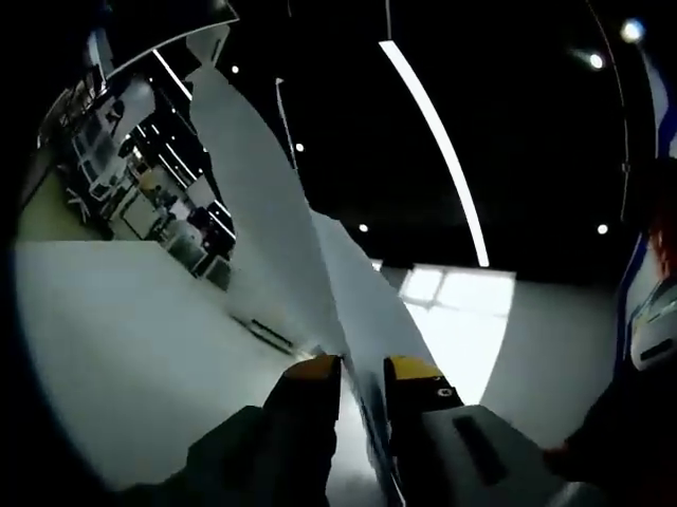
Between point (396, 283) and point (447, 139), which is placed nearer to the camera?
point (447, 139)

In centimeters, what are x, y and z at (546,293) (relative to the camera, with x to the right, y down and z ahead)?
(243.4, 50.3, 206.6)

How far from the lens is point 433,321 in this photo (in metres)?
2.879

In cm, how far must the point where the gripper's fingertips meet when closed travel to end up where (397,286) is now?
359.5

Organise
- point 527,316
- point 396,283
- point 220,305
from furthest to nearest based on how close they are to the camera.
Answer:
point 396,283
point 527,316
point 220,305

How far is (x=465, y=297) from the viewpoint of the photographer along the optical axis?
2830 millimetres

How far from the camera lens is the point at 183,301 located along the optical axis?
1.210 ft

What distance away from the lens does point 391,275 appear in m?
3.874

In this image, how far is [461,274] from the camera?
3137 mm

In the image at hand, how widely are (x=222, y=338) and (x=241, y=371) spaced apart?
0.124 m

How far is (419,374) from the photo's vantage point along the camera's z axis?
0.086 m

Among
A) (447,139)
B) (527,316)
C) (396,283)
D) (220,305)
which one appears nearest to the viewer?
(220,305)

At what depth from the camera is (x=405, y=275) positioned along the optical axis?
3.709m

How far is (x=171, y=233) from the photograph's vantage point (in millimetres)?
1750

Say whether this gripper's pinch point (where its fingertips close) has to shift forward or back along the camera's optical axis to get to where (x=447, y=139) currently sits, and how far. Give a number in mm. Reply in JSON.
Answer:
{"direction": "forward", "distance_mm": 1470}

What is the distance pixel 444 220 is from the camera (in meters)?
2.971

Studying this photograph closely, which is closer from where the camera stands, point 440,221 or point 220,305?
point 220,305

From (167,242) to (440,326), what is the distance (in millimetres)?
3459

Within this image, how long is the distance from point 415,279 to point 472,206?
5.996 ft

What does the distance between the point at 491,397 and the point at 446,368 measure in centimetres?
71.3

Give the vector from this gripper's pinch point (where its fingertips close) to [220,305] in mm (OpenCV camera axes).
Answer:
(-515, 146, 590)

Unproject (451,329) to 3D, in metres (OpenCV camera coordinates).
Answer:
(1.239, 0.990, 2.646)

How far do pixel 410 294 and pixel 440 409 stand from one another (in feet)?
11.544

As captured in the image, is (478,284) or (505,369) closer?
(505,369)

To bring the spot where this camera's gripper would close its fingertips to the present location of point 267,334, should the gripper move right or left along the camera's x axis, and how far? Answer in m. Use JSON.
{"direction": "left", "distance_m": 0.341}

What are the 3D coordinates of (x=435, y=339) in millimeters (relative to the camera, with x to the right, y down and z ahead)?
(1033, 1133, 2676)

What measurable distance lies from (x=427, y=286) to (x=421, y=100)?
266.8cm
